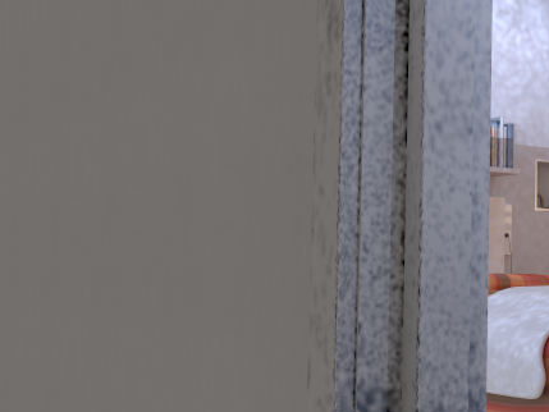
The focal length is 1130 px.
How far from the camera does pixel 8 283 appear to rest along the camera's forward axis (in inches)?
144

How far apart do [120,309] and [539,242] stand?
13.9ft

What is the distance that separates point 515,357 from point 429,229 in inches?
71.7

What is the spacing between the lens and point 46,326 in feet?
10.5

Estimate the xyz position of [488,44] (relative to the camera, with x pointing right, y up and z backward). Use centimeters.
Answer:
(26, 20, -135)

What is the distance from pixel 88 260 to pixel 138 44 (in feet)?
1.92

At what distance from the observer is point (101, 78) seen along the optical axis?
2.83m

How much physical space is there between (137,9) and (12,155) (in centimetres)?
126

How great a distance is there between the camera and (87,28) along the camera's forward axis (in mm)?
2970

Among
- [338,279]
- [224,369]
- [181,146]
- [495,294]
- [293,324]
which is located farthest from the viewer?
[495,294]

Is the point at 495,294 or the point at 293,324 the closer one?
the point at 293,324

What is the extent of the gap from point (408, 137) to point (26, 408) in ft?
7.58

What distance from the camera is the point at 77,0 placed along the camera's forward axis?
3.08 meters

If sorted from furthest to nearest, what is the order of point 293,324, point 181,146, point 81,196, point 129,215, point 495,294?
point 495,294, point 81,196, point 129,215, point 181,146, point 293,324

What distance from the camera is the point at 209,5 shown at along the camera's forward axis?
219cm

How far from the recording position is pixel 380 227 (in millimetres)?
1302

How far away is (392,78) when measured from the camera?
1.32 metres

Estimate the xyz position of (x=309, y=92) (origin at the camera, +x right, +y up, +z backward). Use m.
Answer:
(0.05, 0.18, -1.77)

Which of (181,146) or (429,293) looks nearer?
(429,293)

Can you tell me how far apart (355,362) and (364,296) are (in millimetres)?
76

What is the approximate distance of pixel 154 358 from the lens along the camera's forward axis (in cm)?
237

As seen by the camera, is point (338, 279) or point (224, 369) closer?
point (338, 279)

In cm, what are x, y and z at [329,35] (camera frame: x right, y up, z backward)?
(6, 20, -133)
